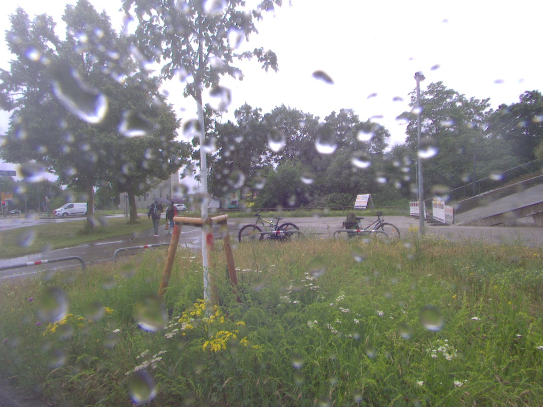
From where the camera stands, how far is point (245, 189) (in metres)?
48.6

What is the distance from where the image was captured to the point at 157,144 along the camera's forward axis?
2490 centimetres

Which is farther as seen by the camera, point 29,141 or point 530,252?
point 29,141

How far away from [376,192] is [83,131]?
33349 mm

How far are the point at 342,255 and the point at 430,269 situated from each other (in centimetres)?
177

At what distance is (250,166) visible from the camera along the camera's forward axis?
4900cm

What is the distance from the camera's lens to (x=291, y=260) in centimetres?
634

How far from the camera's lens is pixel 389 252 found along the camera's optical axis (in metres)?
6.88

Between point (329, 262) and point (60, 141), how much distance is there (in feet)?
46.2

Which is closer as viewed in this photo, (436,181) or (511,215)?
(511,215)

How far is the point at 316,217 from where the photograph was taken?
2867cm

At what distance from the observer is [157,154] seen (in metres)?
26.3

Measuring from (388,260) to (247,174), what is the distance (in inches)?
1770

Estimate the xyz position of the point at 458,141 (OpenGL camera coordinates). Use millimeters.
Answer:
(21696, 6933, -37446)

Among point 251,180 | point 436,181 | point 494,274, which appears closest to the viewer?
point 494,274

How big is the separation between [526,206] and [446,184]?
2977 cm

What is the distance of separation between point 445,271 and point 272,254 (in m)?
3.37

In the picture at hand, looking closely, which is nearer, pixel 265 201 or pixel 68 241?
pixel 68 241

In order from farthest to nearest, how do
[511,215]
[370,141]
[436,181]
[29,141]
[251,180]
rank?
1. [251,180]
2. [370,141]
3. [436,181]
4. [29,141]
5. [511,215]

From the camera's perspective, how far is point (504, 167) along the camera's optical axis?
108 feet

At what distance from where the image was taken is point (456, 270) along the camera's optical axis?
4.85 meters

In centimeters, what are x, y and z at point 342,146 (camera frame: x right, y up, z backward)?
(1177, 907, -5430)

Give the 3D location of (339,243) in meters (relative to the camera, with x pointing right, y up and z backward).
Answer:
(1.68, -0.95, -8.12)
